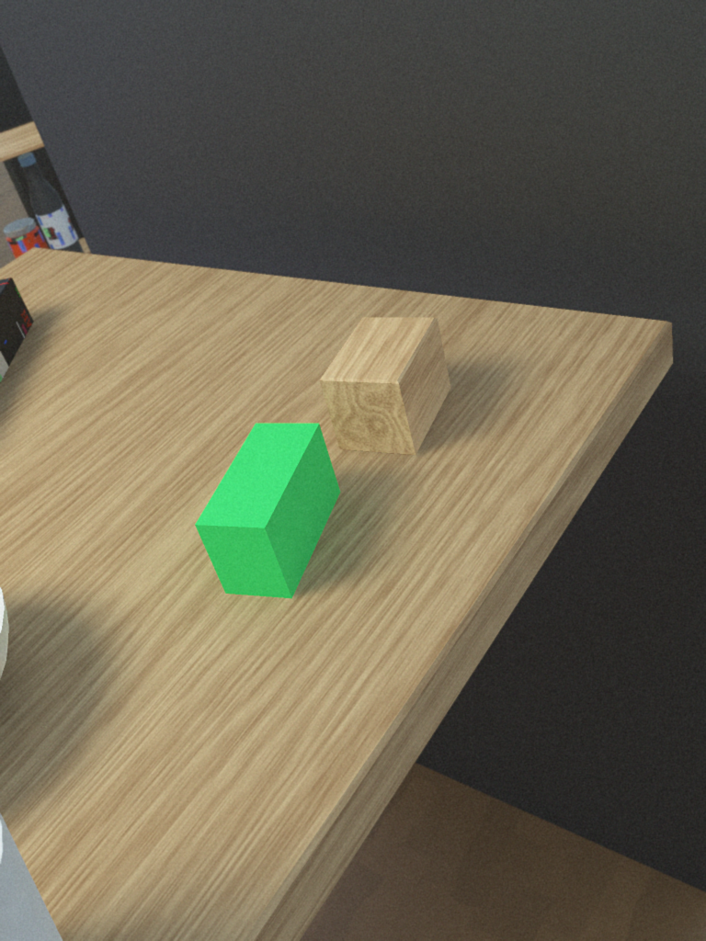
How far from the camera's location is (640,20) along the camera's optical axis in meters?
0.476

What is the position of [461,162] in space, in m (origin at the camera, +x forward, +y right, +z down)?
(0.588, 0.068, -0.193)

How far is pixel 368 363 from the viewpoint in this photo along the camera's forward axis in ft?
1.497

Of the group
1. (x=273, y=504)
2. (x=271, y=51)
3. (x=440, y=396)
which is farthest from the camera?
(x=271, y=51)

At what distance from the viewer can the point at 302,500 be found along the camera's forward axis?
1.365 feet

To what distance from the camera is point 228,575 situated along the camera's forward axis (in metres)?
0.410

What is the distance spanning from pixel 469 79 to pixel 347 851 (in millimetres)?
429

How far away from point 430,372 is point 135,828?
0.831ft

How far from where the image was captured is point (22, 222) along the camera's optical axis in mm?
1985

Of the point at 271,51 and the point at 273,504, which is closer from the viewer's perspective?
the point at 273,504

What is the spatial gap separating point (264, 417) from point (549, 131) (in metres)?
0.233

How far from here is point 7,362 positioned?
2.109ft

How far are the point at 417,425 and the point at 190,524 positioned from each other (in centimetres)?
12.2

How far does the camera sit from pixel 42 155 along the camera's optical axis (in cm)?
239.0

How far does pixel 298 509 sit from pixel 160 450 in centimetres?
14.0

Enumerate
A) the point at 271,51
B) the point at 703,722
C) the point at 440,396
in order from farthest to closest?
the point at 703,722
the point at 271,51
the point at 440,396

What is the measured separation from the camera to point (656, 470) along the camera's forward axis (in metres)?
0.656

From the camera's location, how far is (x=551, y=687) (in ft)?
2.959

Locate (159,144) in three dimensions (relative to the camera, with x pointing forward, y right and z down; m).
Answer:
(0.732, -0.151, -0.254)

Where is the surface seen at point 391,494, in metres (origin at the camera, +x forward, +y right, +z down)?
(0.447, 0.018, 0.012)

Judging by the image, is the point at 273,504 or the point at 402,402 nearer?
the point at 273,504

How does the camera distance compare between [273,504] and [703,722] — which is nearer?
[273,504]

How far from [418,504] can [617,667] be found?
1.521 feet
